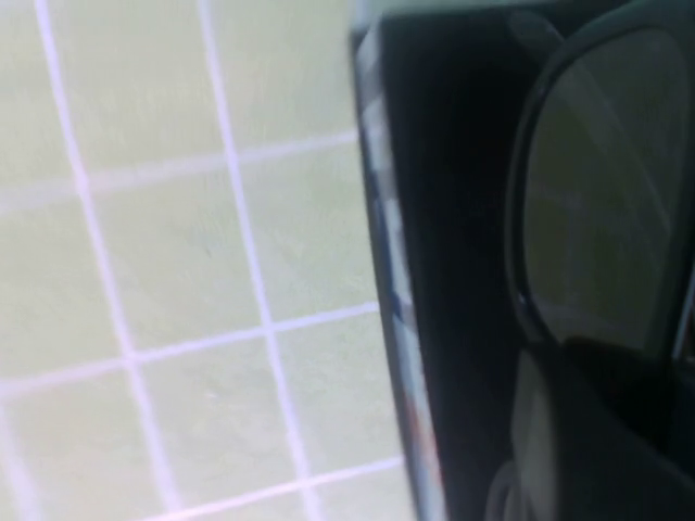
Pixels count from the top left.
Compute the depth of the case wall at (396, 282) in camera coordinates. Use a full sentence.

Seen from the camera, the case wall at (396, 282) lies at a depth of 19.0 centimetres.

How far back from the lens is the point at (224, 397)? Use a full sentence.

Measured from the camera, the point at (224, 397) is 19.3 centimetres away.

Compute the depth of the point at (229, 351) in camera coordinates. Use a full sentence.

From where the picture was taken, the point at (229, 351) is about 19.1 centimetres away.

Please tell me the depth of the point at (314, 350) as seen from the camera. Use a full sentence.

The image puts the point at (314, 350) at a depth of 19.4 centimetres.

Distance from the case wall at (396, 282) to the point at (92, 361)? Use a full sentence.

The distance from the point at (92, 361) to the case wall at (396, 282) is 9.0 centimetres.

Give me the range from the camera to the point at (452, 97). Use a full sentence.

The point at (452, 97) appears at a camera distance of 18.1 centimetres.

